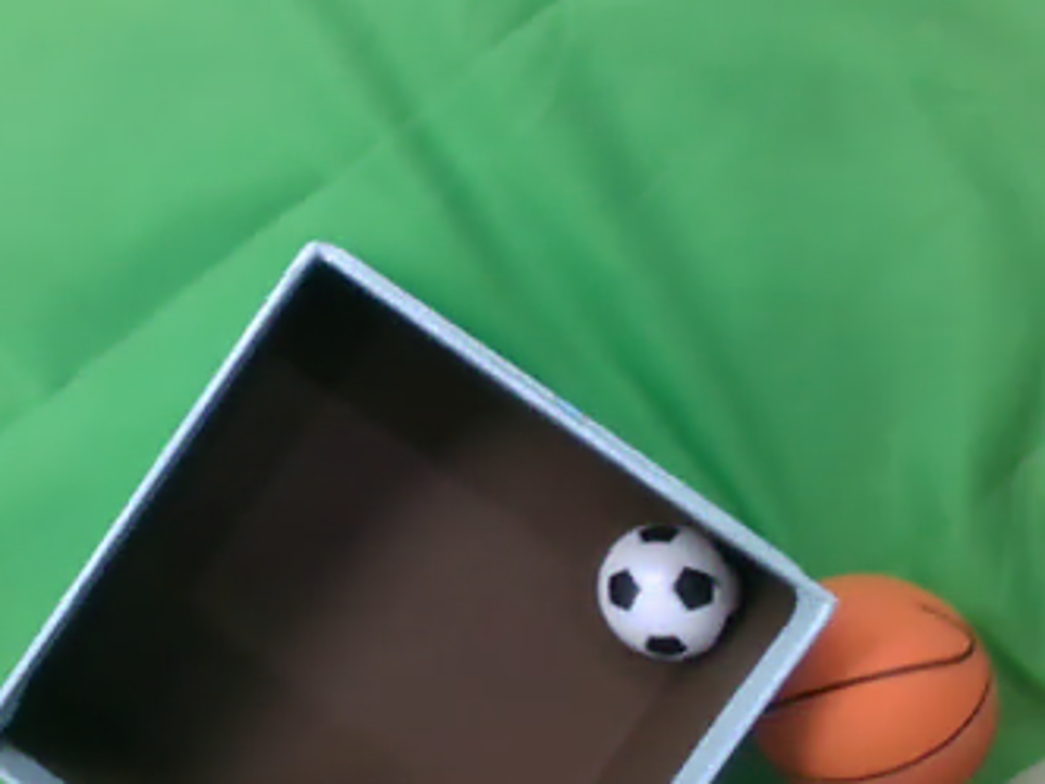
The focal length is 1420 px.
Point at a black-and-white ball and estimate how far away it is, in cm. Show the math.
Location: (665, 574)
Edge pixels: (599, 593), (738, 593)
Apparent size = 738 − 599 = 139 px
Real size ≈ 3.4 cm
Depth = focal length × real size ÷ apparent size = 1420 × 3.4 ÷ 139 = 34.7 cm
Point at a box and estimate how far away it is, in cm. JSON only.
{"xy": [322, 631], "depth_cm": 39.8}
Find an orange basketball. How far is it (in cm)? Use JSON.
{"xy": [876, 732], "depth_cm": 33.4}
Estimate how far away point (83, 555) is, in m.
0.408
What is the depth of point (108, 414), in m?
0.407
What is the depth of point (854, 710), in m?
0.335
